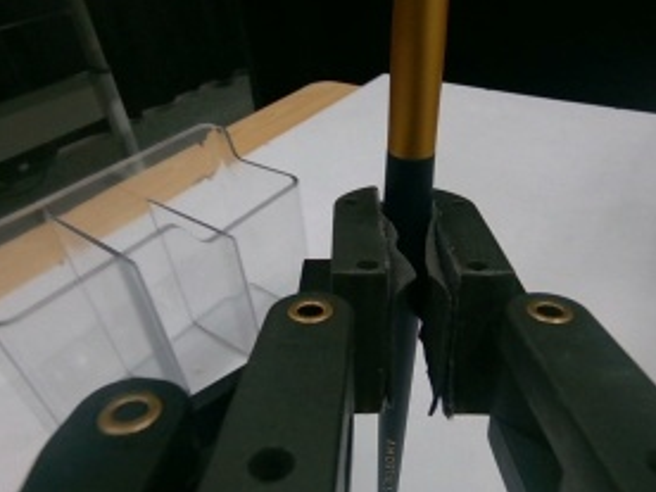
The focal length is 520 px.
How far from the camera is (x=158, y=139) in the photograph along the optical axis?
2.162 metres

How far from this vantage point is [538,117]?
46.5cm

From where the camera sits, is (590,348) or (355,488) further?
(355,488)

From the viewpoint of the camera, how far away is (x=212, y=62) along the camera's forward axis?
99.95 inches

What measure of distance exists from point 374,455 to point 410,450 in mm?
15

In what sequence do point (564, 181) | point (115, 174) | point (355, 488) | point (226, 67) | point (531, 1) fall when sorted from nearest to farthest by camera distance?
point (355, 488), point (115, 174), point (564, 181), point (531, 1), point (226, 67)

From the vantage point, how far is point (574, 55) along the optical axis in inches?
30.27

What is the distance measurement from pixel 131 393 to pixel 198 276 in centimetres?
14.2

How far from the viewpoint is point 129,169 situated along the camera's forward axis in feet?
0.760

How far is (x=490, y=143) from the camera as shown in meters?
0.434

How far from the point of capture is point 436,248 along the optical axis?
92 mm

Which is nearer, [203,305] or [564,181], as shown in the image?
[203,305]

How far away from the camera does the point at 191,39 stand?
2.404 metres

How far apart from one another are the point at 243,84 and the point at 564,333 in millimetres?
2720

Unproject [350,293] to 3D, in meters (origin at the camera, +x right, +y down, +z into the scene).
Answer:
(0.004, 0.007, 0.080)

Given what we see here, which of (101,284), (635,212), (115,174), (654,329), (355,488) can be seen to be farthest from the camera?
(635,212)

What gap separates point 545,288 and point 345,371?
0.825 feet

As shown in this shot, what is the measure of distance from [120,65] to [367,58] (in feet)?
4.589

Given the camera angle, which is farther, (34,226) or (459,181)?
(459,181)

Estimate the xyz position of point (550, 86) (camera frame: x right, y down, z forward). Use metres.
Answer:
(0.362, -0.259, 0.817)

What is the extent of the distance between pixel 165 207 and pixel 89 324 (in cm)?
8.3

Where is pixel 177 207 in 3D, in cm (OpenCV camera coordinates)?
(-7.2, -1.8, 25.5)

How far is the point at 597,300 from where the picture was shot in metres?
0.272
